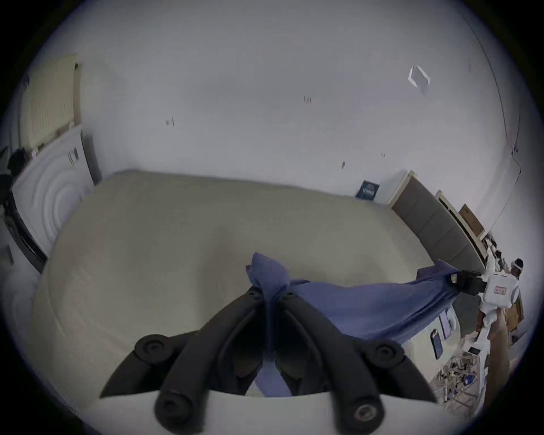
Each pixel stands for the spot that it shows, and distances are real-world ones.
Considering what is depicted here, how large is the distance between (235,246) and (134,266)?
0.338 m

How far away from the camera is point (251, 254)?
0.505m

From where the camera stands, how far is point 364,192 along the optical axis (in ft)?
3.386

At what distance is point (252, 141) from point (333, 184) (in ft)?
1.829

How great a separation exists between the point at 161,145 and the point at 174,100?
246mm

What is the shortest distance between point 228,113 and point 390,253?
1031 millimetres

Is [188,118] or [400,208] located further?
[400,208]

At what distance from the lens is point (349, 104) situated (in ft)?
2.042

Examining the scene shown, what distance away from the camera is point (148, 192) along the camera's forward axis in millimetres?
589

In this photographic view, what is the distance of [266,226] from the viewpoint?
2.012 ft

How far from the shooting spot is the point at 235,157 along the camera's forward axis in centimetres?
76.7

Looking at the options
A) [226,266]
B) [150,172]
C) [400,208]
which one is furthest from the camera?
[400,208]

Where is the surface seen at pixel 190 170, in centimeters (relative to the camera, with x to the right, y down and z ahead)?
(-44.0, -25.6, 77.3)

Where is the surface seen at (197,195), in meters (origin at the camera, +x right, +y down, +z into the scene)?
(-0.327, -0.099, 0.655)

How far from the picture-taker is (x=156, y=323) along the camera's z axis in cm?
27.2

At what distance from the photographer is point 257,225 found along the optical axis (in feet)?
1.992

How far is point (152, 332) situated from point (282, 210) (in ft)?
2.133

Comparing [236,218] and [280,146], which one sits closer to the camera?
[236,218]

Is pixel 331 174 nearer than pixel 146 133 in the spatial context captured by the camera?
No

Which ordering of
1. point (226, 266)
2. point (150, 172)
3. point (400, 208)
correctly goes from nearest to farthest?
1. point (226, 266)
2. point (150, 172)
3. point (400, 208)

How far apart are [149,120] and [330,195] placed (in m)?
1.106

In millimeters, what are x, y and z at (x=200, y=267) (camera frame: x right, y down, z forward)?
(-210, 145, 426)

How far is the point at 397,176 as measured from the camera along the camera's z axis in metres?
0.943
